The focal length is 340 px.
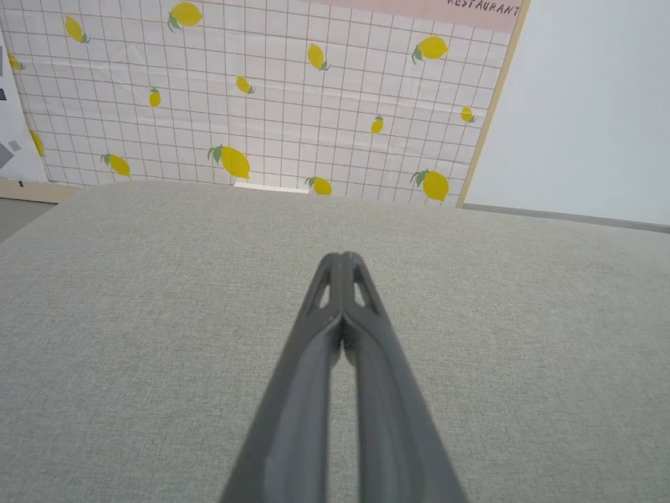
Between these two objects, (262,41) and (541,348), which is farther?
(262,41)

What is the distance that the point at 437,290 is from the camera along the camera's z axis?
322 millimetres

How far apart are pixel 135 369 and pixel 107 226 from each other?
0.691ft

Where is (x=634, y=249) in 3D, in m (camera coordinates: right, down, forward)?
(0.416, -0.003, 0.467)

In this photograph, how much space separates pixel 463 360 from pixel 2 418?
30.5 centimetres

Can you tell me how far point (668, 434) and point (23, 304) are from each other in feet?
1.630

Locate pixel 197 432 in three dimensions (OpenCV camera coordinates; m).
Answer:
(-0.081, 0.107, 0.200)

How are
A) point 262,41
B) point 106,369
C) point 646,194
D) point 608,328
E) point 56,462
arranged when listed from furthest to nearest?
point 646,194, point 262,41, point 608,328, point 106,369, point 56,462

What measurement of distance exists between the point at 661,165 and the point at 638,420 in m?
1.338

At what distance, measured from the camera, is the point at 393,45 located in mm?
802

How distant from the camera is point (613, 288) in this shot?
36.6 centimetres

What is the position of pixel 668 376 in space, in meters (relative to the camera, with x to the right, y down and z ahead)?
(0.273, 0.103, 0.273)

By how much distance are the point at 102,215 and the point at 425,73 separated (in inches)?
31.00

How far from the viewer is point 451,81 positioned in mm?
848

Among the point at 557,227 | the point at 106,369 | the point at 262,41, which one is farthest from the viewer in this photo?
the point at 262,41

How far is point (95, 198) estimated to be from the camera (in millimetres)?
425

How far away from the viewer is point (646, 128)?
1057 mm

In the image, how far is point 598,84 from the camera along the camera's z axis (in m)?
0.979

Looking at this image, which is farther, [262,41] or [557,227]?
[262,41]

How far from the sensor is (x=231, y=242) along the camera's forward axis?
0.350 metres

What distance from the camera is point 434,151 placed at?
950 millimetres

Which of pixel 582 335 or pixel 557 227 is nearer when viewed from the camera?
pixel 582 335

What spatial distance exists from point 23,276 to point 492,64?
3.249 feet
